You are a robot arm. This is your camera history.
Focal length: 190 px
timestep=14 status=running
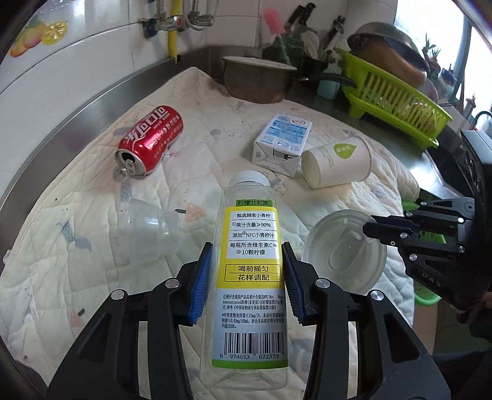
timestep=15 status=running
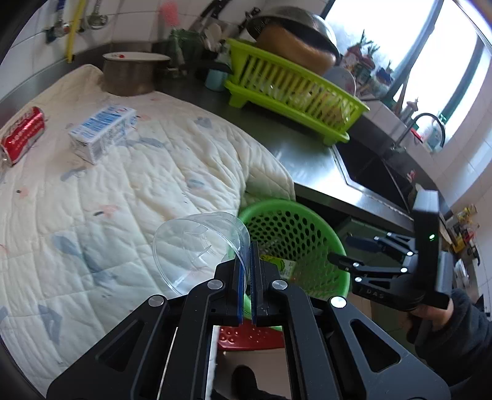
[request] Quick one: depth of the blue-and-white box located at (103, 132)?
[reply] 7.7in
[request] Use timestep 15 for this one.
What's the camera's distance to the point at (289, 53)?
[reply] 13.5in
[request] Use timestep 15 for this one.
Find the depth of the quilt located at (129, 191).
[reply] 8.2in
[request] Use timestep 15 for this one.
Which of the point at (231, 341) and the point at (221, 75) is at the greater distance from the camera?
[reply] the point at (221, 75)
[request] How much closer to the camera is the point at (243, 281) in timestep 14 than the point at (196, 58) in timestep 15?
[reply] 15.6in
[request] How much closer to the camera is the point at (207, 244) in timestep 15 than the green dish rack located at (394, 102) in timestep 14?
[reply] 6.2in
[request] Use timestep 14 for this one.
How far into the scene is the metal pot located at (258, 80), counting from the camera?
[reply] 14.1in
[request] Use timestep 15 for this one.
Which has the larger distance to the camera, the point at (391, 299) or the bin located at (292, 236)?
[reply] the bin located at (292, 236)
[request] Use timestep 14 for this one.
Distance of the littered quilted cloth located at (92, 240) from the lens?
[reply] 6.9in
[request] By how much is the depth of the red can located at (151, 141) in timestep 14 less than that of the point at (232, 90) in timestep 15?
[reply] 8.2in
